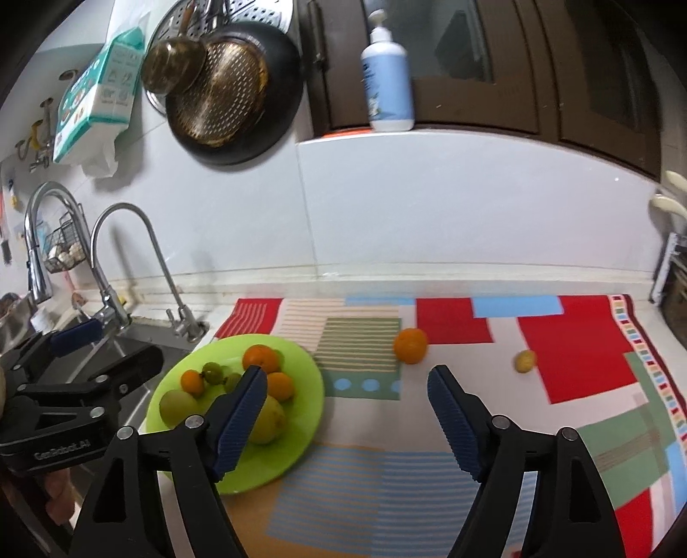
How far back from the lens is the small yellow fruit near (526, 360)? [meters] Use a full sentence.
In this image, the depth of the small yellow fruit near (526, 360) is roughly 0.243 m.
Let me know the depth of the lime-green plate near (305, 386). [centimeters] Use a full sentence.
Seen from the camera, the lime-green plate near (305, 386) lies at a depth of 26.3 cm.
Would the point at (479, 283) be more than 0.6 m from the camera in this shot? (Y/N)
N
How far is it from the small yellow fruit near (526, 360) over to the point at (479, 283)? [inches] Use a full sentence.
The straight-line distance between the small yellow fruit near (526, 360) and the point at (479, 283) is 5.7 in.
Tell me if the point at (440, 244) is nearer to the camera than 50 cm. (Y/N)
Y
